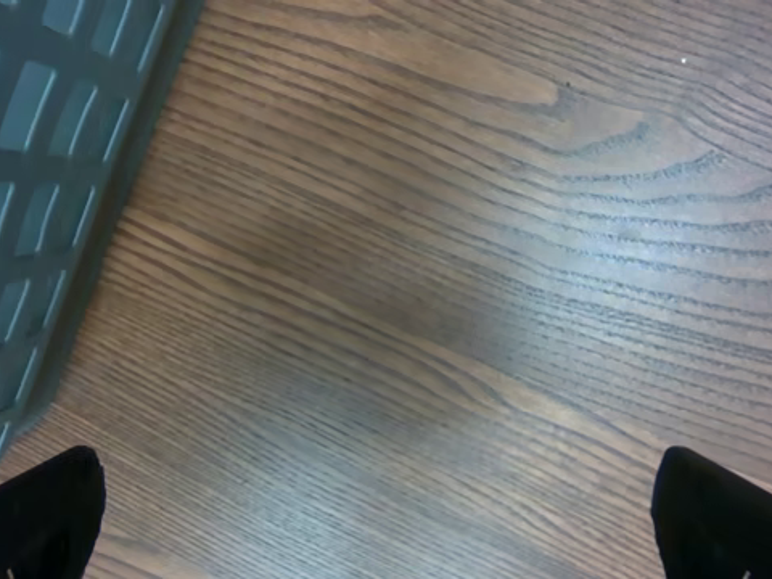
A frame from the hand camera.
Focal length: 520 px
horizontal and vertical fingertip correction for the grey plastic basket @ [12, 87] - left: 99 mm, then up: 60 mm
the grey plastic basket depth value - 143 mm
